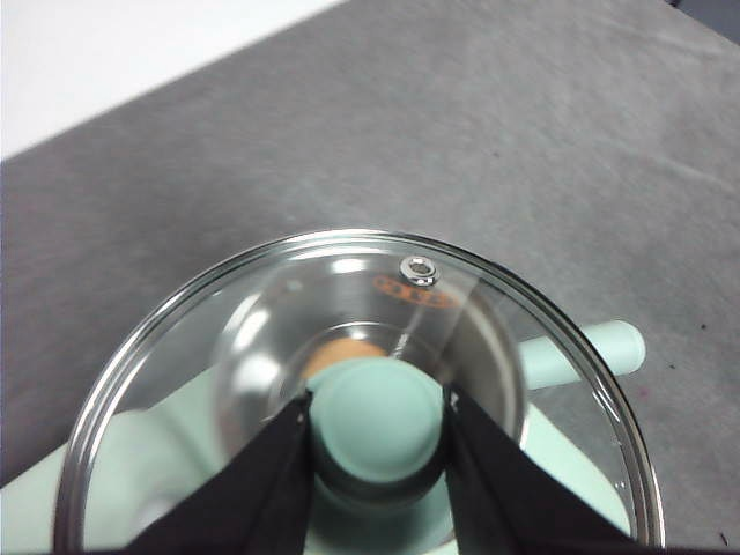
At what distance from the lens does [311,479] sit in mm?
112

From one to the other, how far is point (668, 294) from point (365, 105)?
335 millimetres

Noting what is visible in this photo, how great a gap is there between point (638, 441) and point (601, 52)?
1.890 feet

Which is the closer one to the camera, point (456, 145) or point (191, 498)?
point (191, 498)

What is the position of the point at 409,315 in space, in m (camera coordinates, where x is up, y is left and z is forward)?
(-0.012, -0.010, 0.172)

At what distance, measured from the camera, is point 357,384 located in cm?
10.9

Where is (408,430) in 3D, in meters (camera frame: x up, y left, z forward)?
(-0.030, -0.006, 0.104)

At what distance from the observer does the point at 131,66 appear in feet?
1.66

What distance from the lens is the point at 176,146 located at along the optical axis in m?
0.50

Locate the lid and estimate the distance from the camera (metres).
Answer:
(209, 348), 0.162 metres

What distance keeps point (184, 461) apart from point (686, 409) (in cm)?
39.0

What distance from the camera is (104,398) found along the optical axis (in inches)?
5.72

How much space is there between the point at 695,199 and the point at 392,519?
1.695 ft

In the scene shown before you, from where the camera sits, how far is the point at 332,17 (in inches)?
23.81

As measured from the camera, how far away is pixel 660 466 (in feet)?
1.26

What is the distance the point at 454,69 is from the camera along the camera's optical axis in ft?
1.88

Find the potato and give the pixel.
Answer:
[345, 353]

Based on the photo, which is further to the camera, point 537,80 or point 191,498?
point 537,80

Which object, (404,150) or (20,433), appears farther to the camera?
(404,150)
